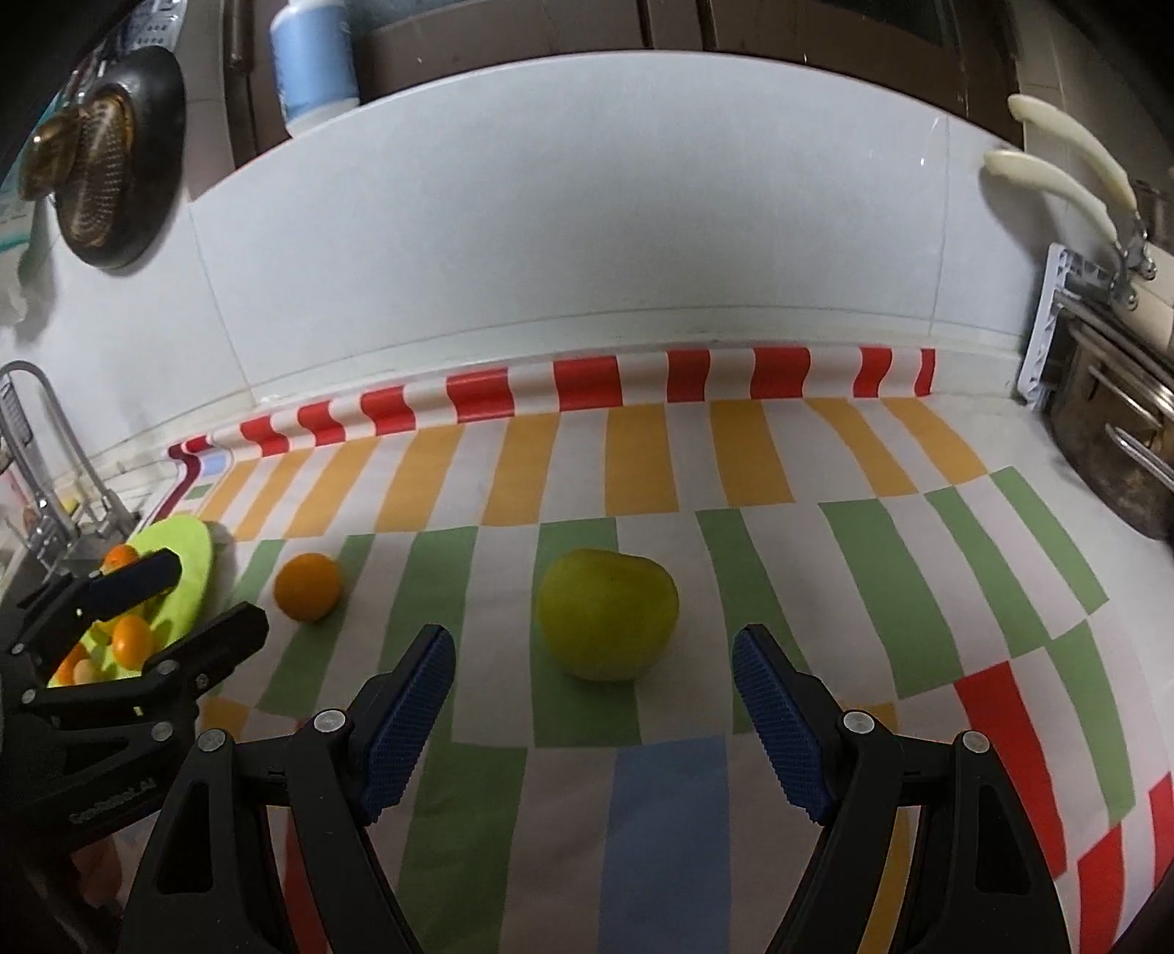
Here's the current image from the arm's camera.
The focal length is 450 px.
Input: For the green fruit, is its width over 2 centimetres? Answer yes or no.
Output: yes
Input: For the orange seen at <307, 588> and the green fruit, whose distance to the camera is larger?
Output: the orange
